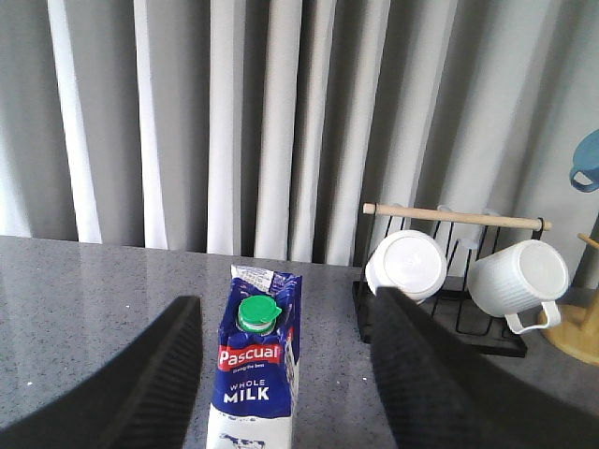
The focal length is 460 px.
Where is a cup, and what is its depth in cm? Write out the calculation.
Pixel: (522, 276)
Opposite edges: (480, 308), (567, 271)
Span in the image = sqrt((567 - 480)^2 + (308 - 271)^2) = 95 px
Physical span ≈ 11.5 cm
Distance = focal length * physical span / span in the image = 460 * 11.5 / 95 = 55.7 cm
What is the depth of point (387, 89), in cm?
69.2
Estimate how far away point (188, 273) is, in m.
0.734
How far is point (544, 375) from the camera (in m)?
0.605
